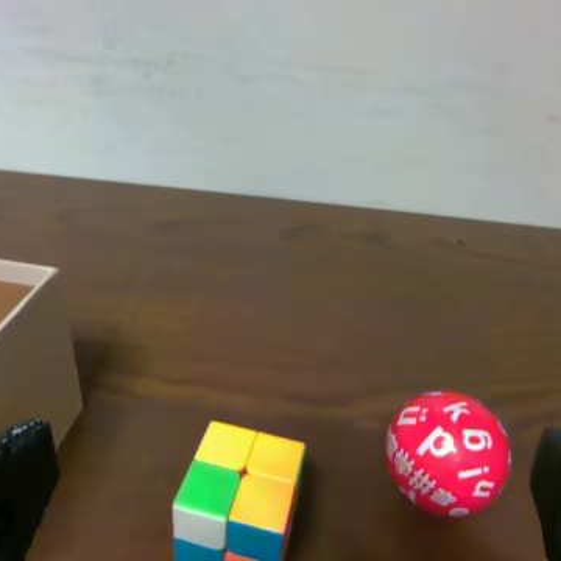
Question: If a line-scan sensor read this frame column by column starting from the left edge, which would it capture first, the colour cube at 234,504 or the red lettered ball?
Answer: The colour cube

Question: Answer true or false: the colour cube at 234,504 is to the left of the red lettered ball.
Answer: True

